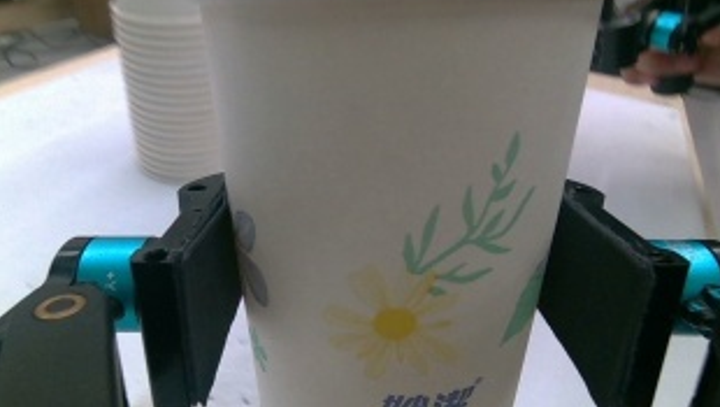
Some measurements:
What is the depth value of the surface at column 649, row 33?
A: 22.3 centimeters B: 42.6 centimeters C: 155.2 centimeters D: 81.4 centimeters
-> A
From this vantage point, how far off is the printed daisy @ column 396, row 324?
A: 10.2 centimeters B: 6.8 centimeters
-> B
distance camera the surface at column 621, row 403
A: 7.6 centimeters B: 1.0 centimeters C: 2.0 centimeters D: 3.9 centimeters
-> A
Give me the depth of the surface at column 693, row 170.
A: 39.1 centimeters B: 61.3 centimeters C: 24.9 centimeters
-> A
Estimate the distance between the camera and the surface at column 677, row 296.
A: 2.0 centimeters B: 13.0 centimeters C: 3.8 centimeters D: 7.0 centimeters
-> D
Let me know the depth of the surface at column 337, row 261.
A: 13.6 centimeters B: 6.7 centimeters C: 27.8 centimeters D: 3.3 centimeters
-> B
